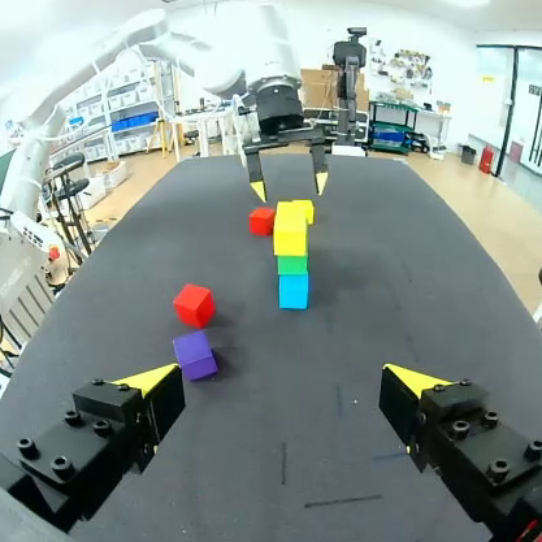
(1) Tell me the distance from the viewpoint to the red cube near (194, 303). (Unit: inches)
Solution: 10.2in
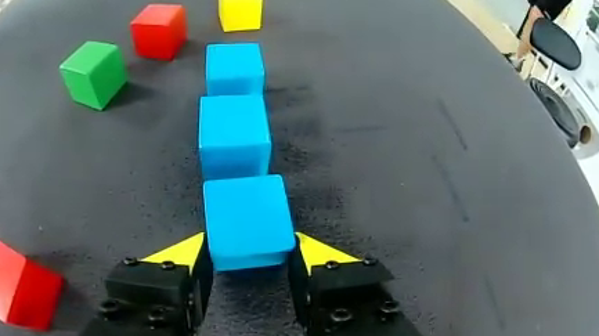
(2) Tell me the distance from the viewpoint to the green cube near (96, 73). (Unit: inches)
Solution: 5.9in
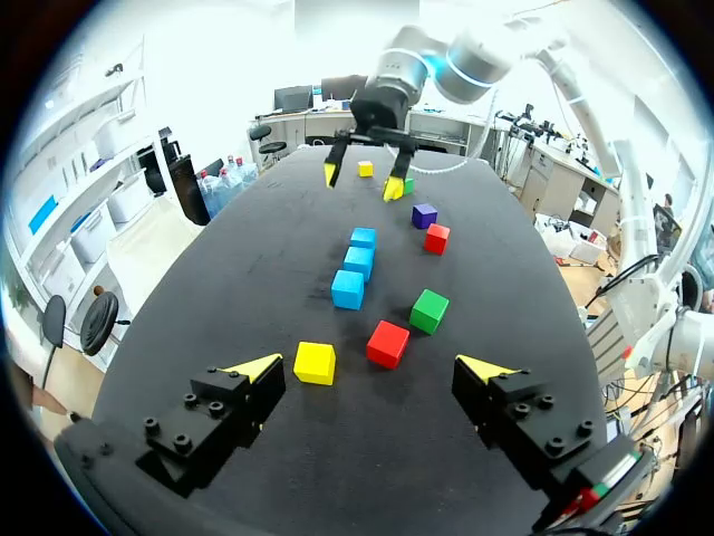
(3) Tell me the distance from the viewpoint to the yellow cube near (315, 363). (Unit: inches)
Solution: 7.4in
